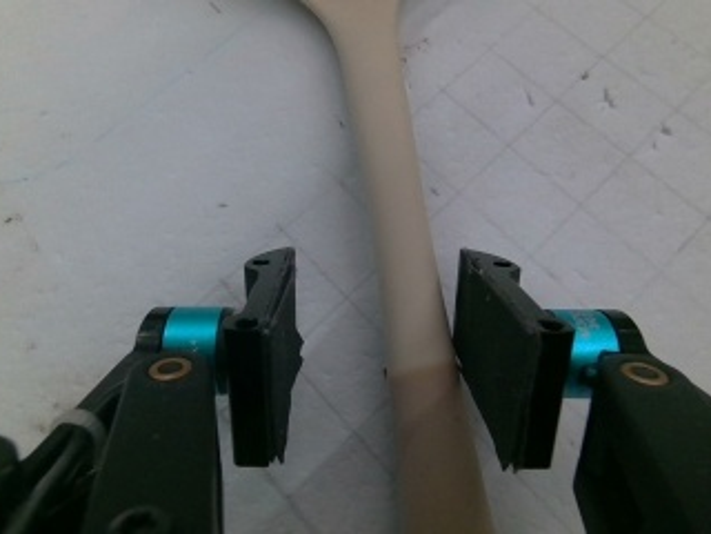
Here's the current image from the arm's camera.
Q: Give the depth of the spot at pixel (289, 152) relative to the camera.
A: The spot at pixel (289, 152) sits about 13.1 cm away.
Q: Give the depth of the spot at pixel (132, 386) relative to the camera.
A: The spot at pixel (132, 386) sits about 6.3 cm away.
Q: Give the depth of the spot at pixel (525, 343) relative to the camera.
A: The spot at pixel (525, 343) sits about 7.0 cm away.
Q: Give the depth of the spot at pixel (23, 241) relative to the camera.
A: The spot at pixel (23, 241) sits about 12.4 cm away.
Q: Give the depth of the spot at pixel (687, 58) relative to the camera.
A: The spot at pixel (687, 58) sits about 13.8 cm away.
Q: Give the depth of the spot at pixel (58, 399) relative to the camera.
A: The spot at pixel (58, 399) sits about 11.2 cm away.
